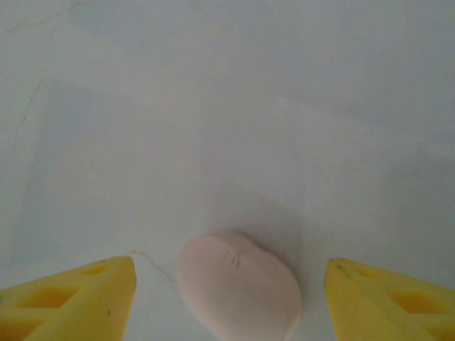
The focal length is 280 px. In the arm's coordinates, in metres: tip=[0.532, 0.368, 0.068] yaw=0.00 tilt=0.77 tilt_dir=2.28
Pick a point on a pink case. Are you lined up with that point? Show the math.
Pink case: pixel (238, 288)
Going straight down, the gripper lands at: (261, 256)
Error right in the image ≈ -0.009 m
Error up in the image ≈ -0.013 m
Image right, in the arm's axes = (cos(yaw), sin(yaw)) = (cos(0.00), sin(0.00)) = (1.000, 0.000)
Image up, in the arm's axes = (-sin(yaw), cos(yaw)) = (0.000, 1.000)
Move = error right * image right + error up * image up = -0.009 * (1.000, 0.000) + (-0.013) * (0.000, 1.000) = (-0.009, -0.013) m
New position = tip + move = (0.532, 0.368) + (-0.009, -0.013) = (0.523, 0.355) m
Length of the move = sqrt((-0.009)^2 + (-0.013)^2) = 0.016 m
Lined up (within 0.02 m)? 0.016 < 0.02, so yes
